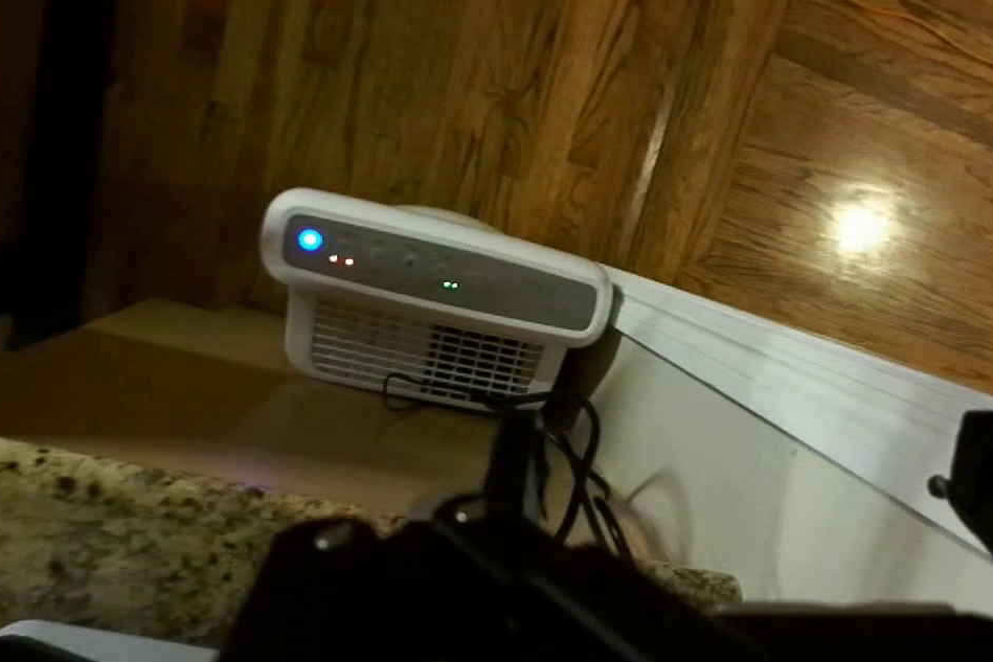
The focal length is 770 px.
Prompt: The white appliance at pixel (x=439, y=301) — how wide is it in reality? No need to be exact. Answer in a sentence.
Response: That'd be about 25 cm.

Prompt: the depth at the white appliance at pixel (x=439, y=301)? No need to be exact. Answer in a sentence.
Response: I'd say 95 cm.

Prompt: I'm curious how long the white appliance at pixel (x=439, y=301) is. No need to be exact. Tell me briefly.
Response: Maybe 40 cm.

